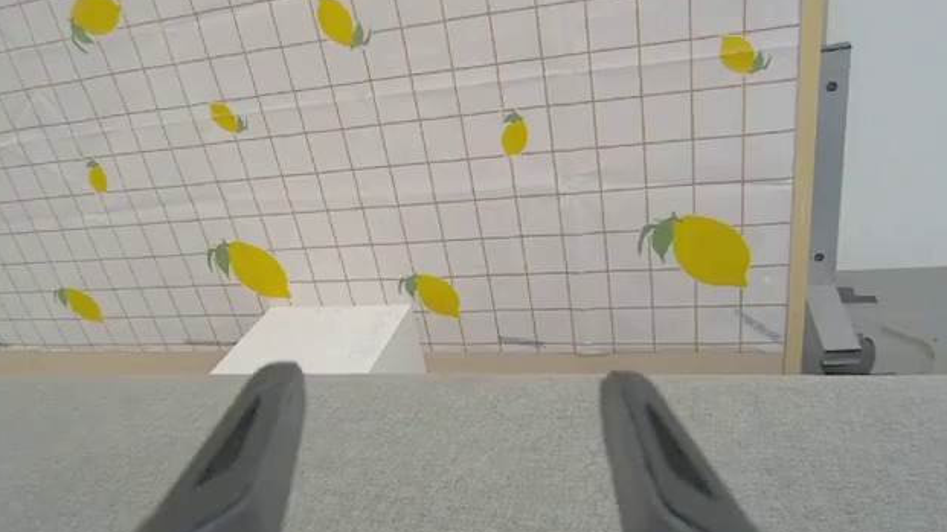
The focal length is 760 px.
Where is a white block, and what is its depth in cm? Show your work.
Pixel: (333, 339)
Edges: (238, 341), (418, 339)
Span in the image = sqrt((418 - 238)^2 + (341 - 339)^2) = 180 px
Actual span: about 24.0 cm
Depth = focal length * actual span / span in the image = 760 * 24.0 / 180 = 101.3 cm
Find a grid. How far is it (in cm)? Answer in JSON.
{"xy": [366, 182], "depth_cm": 92.1}
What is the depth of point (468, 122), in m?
0.84
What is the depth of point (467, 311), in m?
0.97
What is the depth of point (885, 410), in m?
0.33
